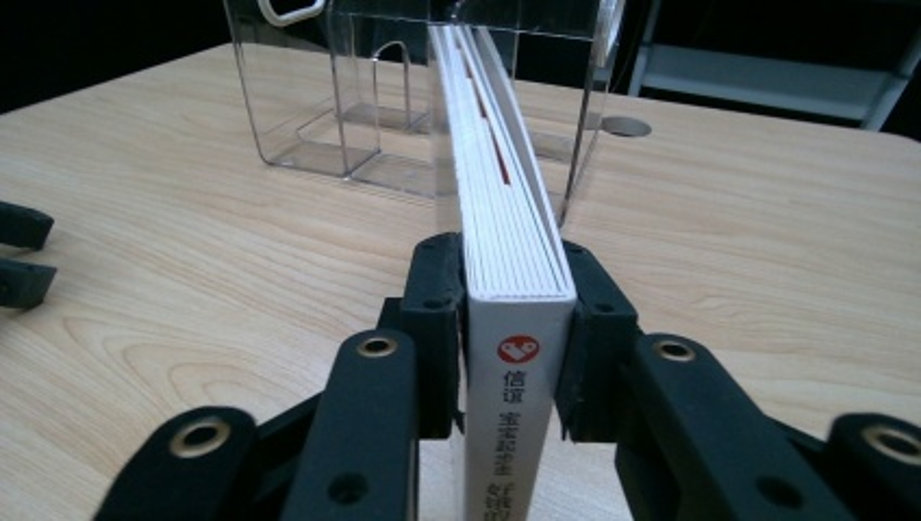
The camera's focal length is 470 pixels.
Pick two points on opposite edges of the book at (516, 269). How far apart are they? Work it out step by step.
Real size ~ 1.8 cm
Endpoints: (465, 273), (567, 267)
Apparent size = sqrt((567 - 465)**2 + (273 - 267)**2) = 102 px
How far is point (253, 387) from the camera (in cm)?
20.9
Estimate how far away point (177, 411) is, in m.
0.199
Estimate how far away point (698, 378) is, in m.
0.064
